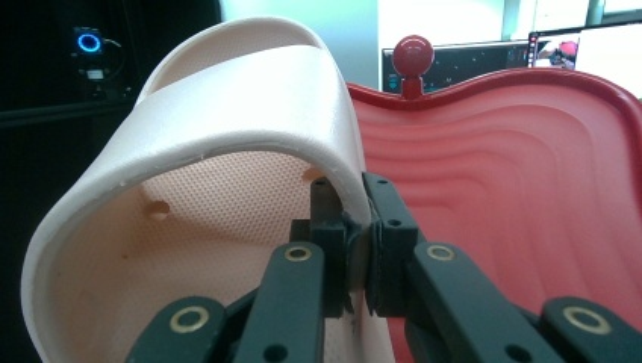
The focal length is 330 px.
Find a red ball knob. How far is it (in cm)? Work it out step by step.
Position in the image: (412, 56)
Opposite edges: (413, 35), (413, 99)
Apparent size = 99 - 35 = 64 px
Actual size ~ 4.6 cm
Distance = focal length * actual size / apparent size = 330 * 4.6 / 64 = 23.7 cm
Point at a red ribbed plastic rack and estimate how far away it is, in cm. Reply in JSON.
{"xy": [532, 198], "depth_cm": 18.6}
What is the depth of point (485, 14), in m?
2.96
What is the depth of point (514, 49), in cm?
133.4
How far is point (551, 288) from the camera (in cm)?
15.3
